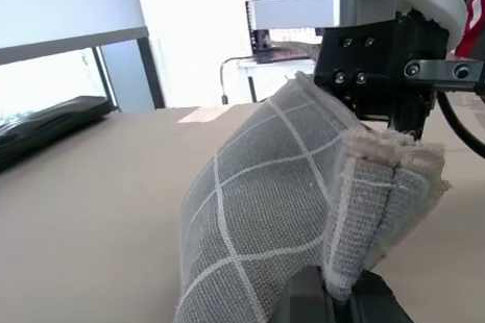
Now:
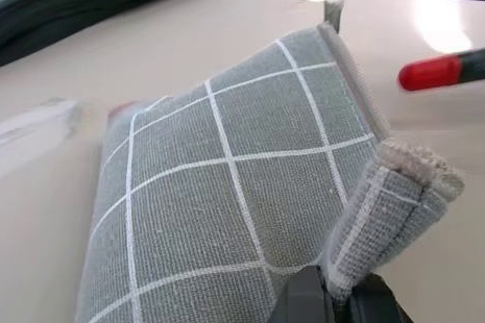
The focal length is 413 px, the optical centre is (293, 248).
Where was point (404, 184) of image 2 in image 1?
moved
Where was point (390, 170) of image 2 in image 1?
moved
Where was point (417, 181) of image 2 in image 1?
moved
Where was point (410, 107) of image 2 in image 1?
hidden
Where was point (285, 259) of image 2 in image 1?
moved
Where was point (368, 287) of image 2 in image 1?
on the gripper
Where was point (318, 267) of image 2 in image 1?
on the gripper
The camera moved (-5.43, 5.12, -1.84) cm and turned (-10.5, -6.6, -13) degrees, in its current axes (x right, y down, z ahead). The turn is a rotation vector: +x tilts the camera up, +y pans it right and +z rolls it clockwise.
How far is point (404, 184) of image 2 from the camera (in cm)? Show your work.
Match in image 1: it moved, so can't triangulate
Estimated depth: about 6.8 cm
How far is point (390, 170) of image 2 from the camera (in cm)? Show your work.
Match in image 1: it moved, so can't triangulate
Estimated depth: about 6.8 cm
